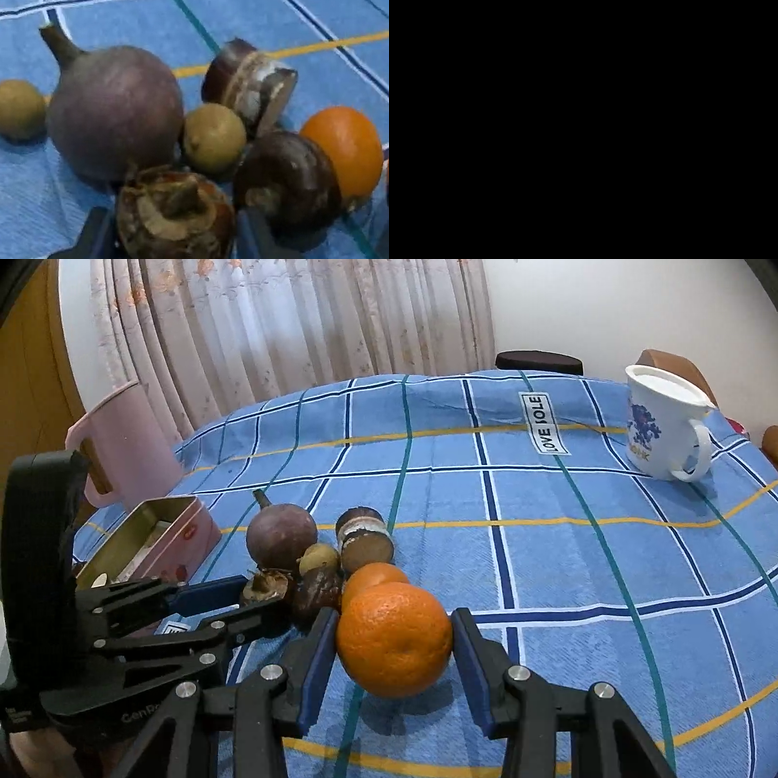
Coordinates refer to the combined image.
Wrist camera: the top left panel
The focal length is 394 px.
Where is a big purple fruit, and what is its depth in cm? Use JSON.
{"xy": [116, 113], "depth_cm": 11.9}
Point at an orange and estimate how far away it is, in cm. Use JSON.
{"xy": [344, 152], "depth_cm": 13.3}
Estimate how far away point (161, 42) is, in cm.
20.7
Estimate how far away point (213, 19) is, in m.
0.23
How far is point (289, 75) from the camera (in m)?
0.15
